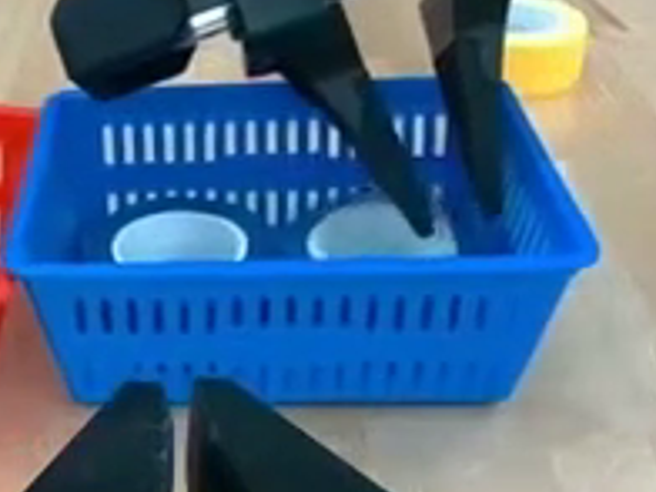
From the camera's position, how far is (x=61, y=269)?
28.1 cm

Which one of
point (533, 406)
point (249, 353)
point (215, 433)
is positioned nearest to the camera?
point (215, 433)

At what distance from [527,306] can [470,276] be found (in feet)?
0.06

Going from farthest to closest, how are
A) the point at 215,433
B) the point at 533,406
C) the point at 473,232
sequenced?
the point at 473,232 > the point at 533,406 > the point at 215,433

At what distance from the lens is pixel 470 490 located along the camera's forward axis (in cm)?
30.2

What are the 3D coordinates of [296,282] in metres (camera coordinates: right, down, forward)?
(-0.010, 0.010, 0.288)

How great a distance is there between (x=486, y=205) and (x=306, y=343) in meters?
0.08

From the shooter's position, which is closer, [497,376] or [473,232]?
[497,376]

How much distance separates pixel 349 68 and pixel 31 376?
0.14m

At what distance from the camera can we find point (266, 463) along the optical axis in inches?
3.37

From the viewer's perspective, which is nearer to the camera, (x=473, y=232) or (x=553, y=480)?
(x=553, y=480)

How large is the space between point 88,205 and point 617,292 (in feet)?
0.58

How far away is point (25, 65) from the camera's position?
53.3cm

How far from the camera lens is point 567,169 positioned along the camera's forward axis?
1.496 ft

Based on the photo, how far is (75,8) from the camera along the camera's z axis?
0.31m

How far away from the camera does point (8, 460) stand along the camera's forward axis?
29.7 centimetres

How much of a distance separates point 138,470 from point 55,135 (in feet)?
0.91

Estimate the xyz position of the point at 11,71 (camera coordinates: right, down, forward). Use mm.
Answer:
(-159, -88, 529)

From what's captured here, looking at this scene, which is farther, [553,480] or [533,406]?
[533,406]

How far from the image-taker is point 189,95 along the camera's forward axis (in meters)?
0.37

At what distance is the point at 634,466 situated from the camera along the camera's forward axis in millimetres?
315

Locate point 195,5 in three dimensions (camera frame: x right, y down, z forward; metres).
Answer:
(-0.039, -0.069, 0.312)

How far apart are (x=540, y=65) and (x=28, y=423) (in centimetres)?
29.1
